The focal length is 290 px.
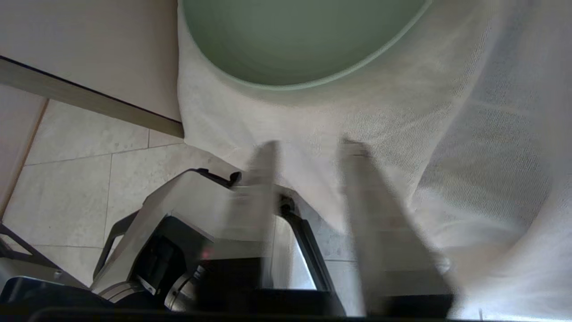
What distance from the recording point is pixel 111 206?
1.015 m

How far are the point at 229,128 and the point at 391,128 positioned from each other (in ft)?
0.514

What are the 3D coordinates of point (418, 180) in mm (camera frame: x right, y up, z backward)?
(84, -12, -182)

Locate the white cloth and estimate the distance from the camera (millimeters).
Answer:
(402,125), 175 millimeters

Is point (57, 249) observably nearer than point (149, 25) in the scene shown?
No

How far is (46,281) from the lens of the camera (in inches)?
15.18

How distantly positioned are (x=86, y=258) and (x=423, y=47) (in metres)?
1.227

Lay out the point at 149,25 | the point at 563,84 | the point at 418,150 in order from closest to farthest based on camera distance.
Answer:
the point at 563,84, the point at 418,150, the point at 149,25

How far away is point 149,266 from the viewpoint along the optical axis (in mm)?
583

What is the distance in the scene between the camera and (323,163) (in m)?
0.227

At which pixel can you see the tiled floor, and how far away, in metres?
[89, 169], 1.116 metres

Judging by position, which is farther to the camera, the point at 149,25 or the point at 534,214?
the point at 149,25

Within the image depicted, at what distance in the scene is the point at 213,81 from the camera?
0.229 m

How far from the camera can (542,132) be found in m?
0.146

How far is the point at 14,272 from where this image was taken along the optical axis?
38.0 centimetres

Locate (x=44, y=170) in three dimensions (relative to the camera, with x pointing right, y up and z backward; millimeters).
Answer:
(-1072, -38, -1258)

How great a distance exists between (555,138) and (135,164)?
109.6 centimetres

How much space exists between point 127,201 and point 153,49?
872mm

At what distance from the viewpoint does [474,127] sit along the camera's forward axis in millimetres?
163
